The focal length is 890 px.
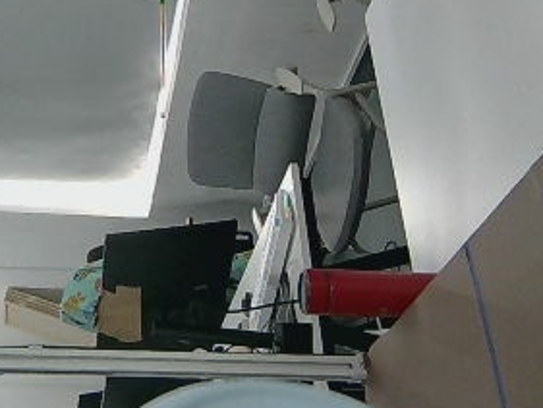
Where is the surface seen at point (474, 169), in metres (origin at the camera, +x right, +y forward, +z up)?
(0.282, 1.291, 0.051)

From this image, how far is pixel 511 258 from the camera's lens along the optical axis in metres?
0.977

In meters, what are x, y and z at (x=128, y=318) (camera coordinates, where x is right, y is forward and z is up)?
(-0.349, 2.191, -0.277)

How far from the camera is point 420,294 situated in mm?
1292

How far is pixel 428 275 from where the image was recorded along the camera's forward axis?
1335 millimetres

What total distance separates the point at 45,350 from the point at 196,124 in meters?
1.876

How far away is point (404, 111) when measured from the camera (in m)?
1.549

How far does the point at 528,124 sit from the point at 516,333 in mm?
305

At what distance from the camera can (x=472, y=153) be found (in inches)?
51.11

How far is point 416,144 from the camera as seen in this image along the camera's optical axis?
1491 millimetres

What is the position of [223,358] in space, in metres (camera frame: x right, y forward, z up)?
(-0.072, 1.334, -0.224)

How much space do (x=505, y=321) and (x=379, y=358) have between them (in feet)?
1.269

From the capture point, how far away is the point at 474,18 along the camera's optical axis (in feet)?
4.243

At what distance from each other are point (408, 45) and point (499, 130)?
360mm

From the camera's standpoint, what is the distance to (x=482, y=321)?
1.041m

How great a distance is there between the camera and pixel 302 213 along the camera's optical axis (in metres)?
2.215
